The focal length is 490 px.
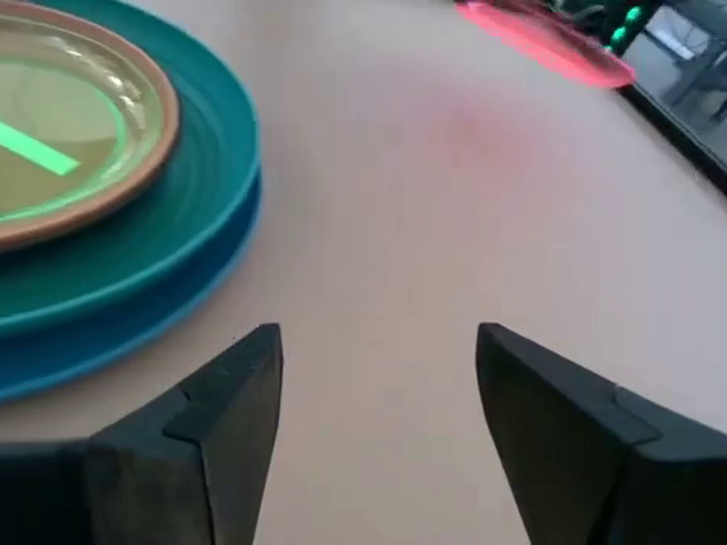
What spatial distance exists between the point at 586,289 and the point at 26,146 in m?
0.315

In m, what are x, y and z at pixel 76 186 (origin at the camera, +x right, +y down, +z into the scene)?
(-0.125, -0.037, 0.207)

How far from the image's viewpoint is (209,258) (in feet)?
0.678

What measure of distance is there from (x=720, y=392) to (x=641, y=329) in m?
0.052

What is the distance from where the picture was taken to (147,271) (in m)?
0.168

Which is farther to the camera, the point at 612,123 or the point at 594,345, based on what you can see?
the point at 612,123

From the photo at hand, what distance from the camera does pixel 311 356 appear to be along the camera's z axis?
21.9 centimetres

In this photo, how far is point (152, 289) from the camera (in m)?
0.188

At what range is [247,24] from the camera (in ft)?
1.313

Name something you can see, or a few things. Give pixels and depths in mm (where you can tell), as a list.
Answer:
- blue plate (74, 356): 164 mm
- pink plate (547, 37)

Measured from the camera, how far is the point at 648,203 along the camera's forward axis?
1.341 feet

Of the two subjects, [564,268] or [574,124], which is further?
[574,124]

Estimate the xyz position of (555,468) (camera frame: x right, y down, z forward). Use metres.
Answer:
(0.030, 0.030, 0.078)

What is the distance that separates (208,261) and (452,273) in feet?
0.454

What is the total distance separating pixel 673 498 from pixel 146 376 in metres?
0.180

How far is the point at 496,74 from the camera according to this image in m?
0.485

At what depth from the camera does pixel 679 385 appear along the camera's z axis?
0.926 ft

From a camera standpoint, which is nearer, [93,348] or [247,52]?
[93,348]
